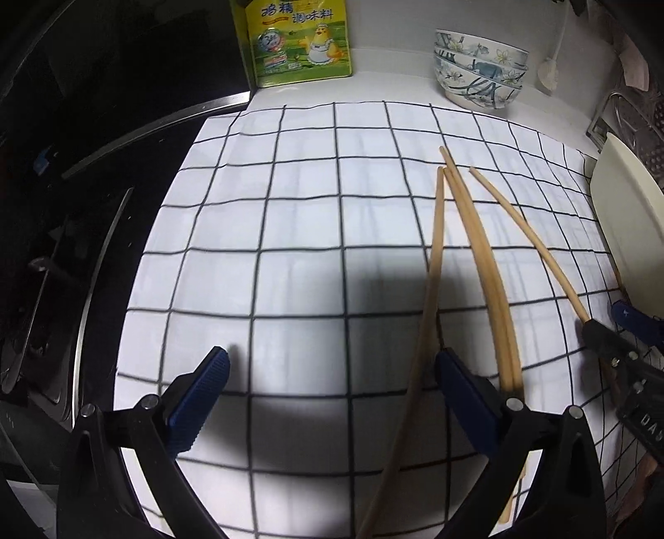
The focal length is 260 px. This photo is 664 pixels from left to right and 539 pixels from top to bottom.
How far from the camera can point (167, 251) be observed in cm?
13.6

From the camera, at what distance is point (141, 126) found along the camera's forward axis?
9.47 inches

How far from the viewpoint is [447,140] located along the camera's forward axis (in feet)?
0.60

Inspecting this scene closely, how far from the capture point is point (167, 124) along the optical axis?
24.2 centimetres

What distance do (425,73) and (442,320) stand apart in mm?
365

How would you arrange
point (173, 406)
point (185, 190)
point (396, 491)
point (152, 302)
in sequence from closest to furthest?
point (173, 406) < point (396, 491) < point (152, 302) < point (185, 190)

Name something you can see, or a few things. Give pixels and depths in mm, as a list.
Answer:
- tabletop (374,89): 243 mm
- checked cloth (299,232): 146 mm

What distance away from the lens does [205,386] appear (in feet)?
0.27

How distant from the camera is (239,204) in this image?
0.15 meters

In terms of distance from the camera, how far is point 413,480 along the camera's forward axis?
8.7cm

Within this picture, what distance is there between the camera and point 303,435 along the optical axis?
99mm

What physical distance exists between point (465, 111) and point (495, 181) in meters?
0.09

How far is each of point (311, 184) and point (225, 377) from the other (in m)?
0.13

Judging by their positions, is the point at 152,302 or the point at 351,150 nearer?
the point at 152,302

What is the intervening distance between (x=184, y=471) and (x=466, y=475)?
144 mm

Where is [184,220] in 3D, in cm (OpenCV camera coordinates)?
(-9.9, -3.8, 14.7)

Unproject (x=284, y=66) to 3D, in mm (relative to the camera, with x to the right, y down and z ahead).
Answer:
(-61, -271, 237)

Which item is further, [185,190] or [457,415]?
[185,190]
